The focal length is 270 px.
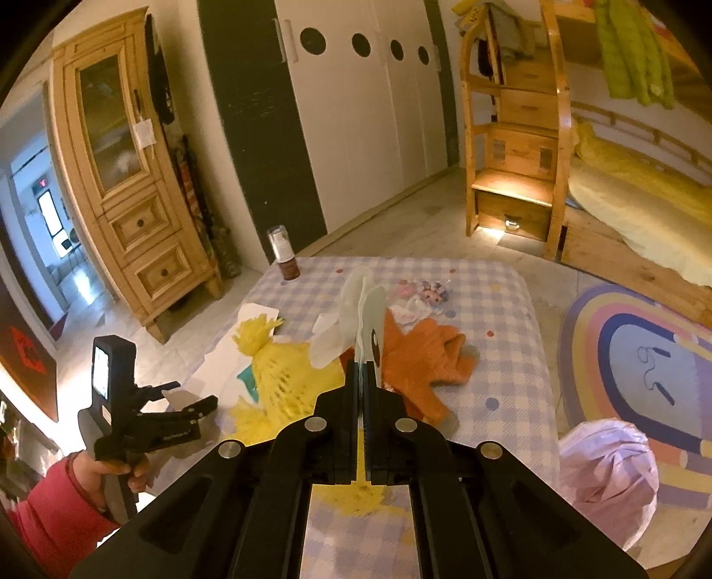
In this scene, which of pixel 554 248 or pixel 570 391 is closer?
pixel 570 391

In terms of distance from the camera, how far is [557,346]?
0.72 metres

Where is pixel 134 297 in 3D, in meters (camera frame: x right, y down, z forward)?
(-0.954, -0.023, 0.872)

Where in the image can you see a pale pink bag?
[610,481]

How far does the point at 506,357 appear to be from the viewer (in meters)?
0.27

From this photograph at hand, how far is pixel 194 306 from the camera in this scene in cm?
124.5

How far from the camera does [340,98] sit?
1.12 m

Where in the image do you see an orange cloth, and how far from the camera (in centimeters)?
(427, 356), 25.1 centimeters

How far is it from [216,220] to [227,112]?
646mm

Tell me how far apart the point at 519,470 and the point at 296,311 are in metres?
0.37

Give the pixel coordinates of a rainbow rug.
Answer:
[641,352]

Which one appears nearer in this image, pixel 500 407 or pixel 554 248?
pixel 500 407

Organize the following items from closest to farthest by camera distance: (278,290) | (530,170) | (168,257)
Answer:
(278,290)
(168,257)
(530,170)

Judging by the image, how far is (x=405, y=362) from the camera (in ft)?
0.84

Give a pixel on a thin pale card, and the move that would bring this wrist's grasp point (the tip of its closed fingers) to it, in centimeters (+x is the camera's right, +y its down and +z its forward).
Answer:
(367, 312), offset (0.3, -3.2, 0.4)

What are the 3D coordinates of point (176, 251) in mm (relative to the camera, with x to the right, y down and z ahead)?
(-790, -222, 982)

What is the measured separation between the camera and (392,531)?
0.16m

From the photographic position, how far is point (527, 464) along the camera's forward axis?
180 millimetres

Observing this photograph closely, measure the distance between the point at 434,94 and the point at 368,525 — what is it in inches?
96.60

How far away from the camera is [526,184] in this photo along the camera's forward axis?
110.6 centimetres

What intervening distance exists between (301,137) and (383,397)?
128.2 centimetres
